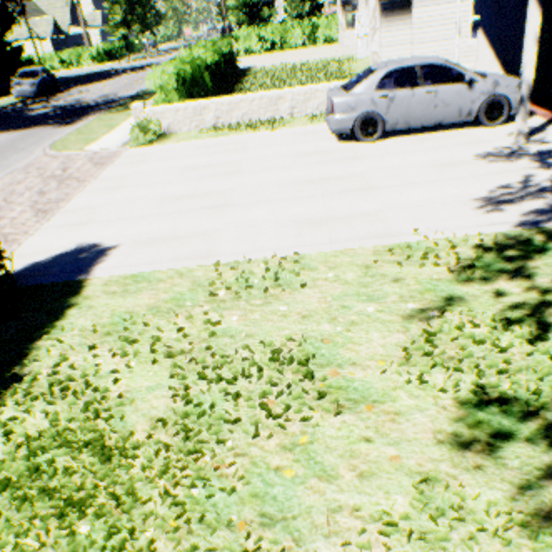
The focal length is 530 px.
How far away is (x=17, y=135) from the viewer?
23.8m

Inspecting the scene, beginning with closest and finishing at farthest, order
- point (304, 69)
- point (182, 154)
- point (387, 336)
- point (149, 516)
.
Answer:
point (149, 516)
point (387, 336)
point (182, 154)
point (304, 69)

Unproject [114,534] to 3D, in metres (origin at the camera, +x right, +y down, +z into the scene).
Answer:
(-1.20, 1.92, 3.69)

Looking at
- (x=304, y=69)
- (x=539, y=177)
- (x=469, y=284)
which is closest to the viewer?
(x=469, y=284)

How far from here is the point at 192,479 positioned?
4109mm

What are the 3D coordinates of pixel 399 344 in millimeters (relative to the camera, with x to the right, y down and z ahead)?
(1308, 748, 5585)

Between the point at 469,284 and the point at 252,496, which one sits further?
the point at 469,284

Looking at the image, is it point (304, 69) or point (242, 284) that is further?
point (304, 69)

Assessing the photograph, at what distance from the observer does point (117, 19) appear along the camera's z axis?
6305cm

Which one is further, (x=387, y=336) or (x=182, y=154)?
(x=182, y=154)

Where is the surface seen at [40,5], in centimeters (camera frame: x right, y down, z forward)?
(-3305, -3677, 8495)

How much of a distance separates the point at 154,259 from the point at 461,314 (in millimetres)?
4940

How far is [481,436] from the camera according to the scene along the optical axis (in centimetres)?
416

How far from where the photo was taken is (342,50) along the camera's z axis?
4070 cm

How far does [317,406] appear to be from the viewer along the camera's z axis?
4.81 metres

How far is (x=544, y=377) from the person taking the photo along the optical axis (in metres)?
4.75

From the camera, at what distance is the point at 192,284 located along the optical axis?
25.4 ft

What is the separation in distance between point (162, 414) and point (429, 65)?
1158 centimetres

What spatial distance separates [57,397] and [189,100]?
16297 millimetres

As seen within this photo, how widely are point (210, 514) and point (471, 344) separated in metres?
3.18

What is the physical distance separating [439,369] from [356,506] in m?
1.90

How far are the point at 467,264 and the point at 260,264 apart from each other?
2860 mm

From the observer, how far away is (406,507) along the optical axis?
3588 mm
